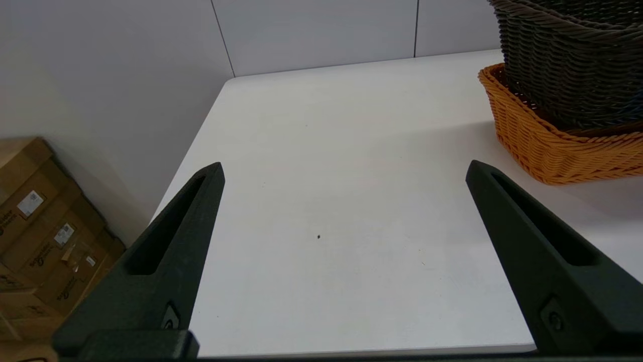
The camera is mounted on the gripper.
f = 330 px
Query: Given the surface at (509, 100) and the dark basket at (567, 56), return the one closer to the camera.
A: the surface at (509, 100)
B: the dark basket at (567, 56)
Result: B
Query: From where this photo was taken, how far away is the surface at (405, 305)?
A: 176 mm
B: 506 mm
C: 298 mm
Result: C
Query: What is the depth value of the surface at (139, 198)?
A: 2052 mm
B: 979 mm
Result: B
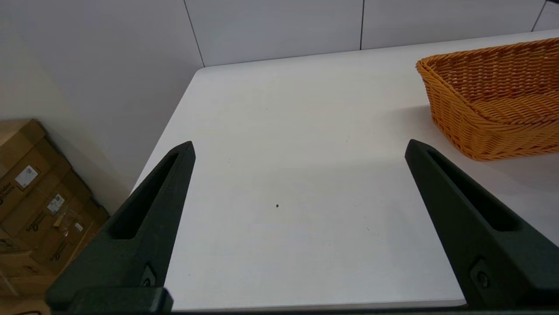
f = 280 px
Query: Given the worktop at (284, 131) and the surface at (210, 268), return the one closer to the camera.
A: the surface at (210, 268)
B: the worktop at (284, 131)
Result: A
Query: From where this photo was taken, how far away is the surface at (56, 84)?
A: 750 mm
B: 1318 mm
C: 4071 mm
D: 2317 mm
Result: A
Query: What is the depth value of the surface at (475, 70)?
A: 273 mm
B: 457 mm
Result: B
